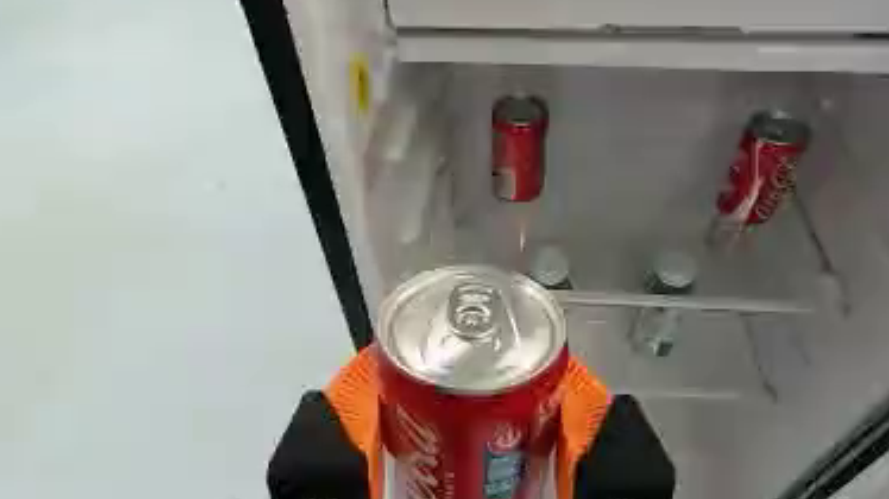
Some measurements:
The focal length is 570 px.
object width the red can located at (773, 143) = 5.9 centimetres.
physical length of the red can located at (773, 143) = 11.6 centimetres.
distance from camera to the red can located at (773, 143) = 51.8 centimetres.
